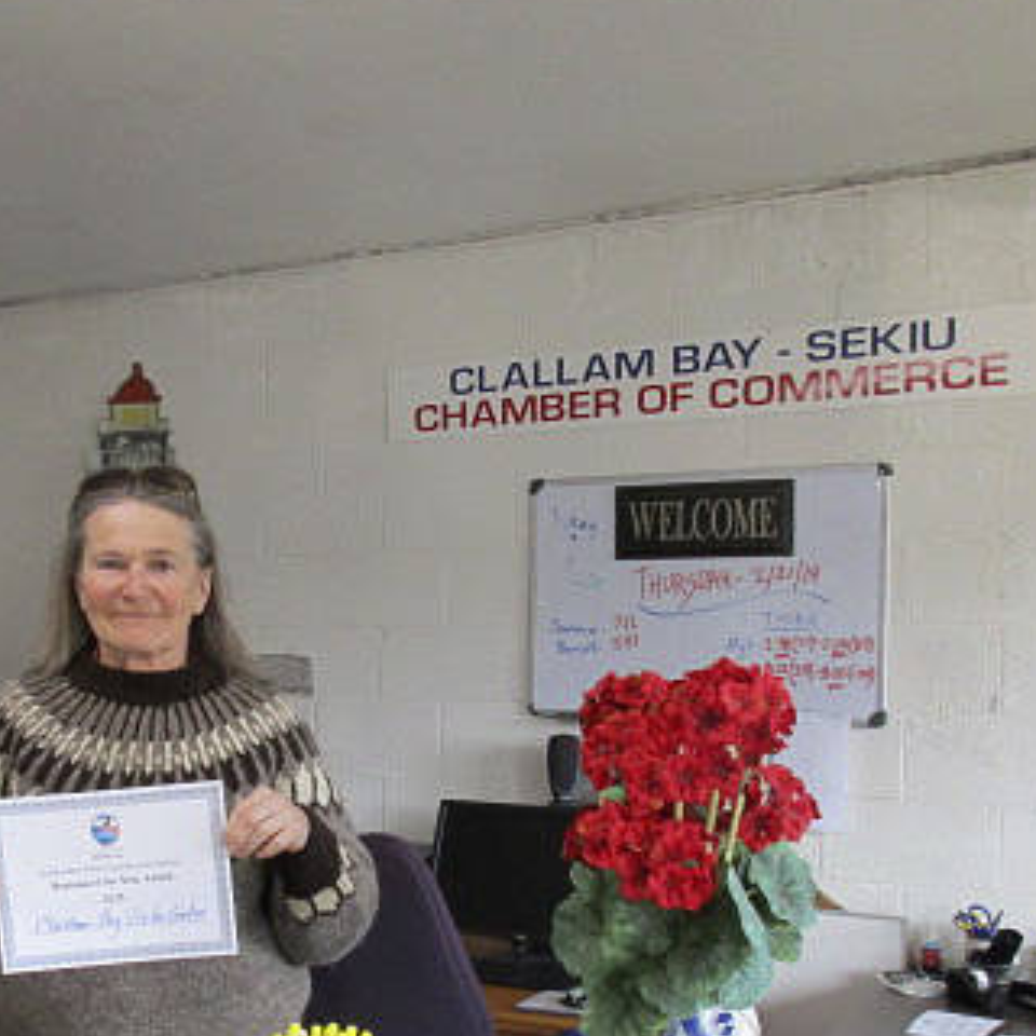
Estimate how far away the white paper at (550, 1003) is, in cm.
308.1
